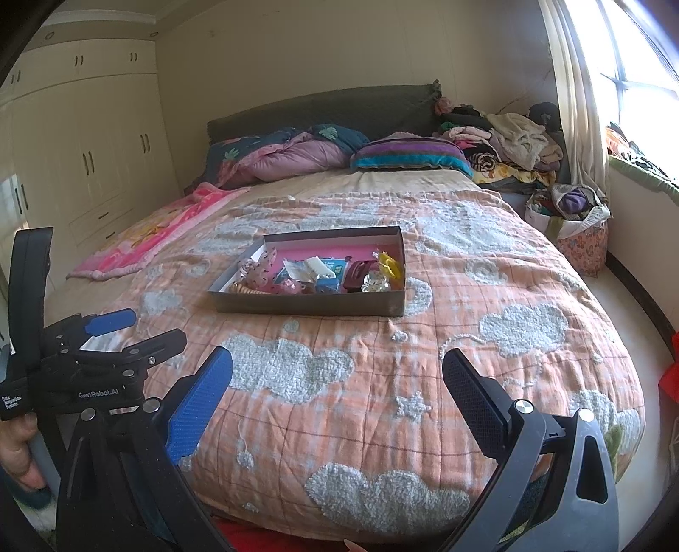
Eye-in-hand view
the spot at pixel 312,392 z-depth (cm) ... 26
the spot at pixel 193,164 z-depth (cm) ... 241
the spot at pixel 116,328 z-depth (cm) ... 18
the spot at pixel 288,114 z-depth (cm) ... 194
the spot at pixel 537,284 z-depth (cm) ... 34
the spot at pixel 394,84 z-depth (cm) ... 178
